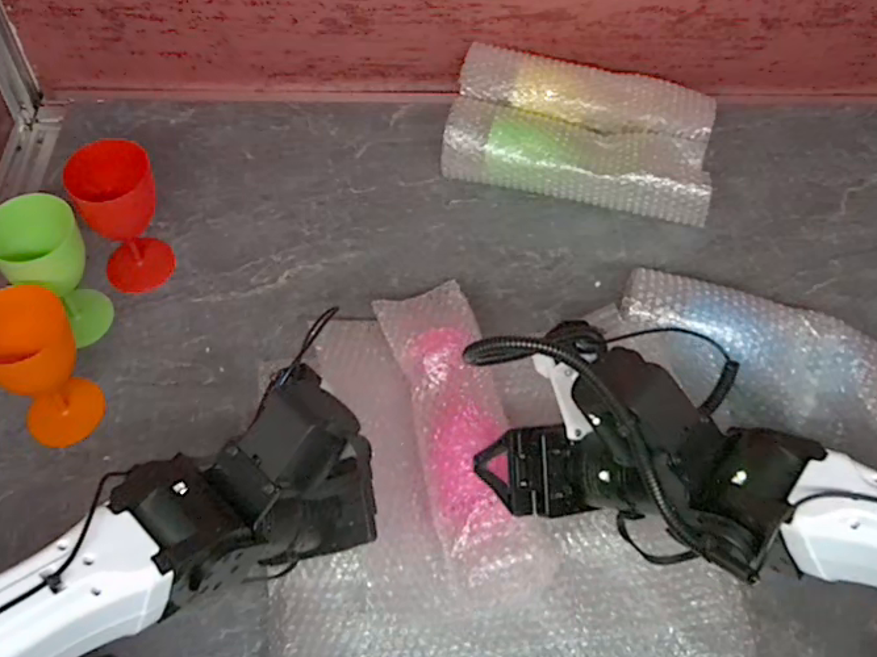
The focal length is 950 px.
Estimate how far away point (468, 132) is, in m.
1.089
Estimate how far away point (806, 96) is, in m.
1.269
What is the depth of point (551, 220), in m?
1.113
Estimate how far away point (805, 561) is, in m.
0.575
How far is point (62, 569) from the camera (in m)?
0.523
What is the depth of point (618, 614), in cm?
82.7
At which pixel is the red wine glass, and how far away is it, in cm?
(112, 188), 92.0 cm
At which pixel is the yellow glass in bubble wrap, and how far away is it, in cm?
(598, 99), 112.7 cm
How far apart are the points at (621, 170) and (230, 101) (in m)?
0.507
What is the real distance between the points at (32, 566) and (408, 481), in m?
0.415
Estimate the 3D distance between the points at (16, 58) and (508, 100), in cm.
62.3
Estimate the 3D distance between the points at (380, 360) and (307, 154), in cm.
33.1
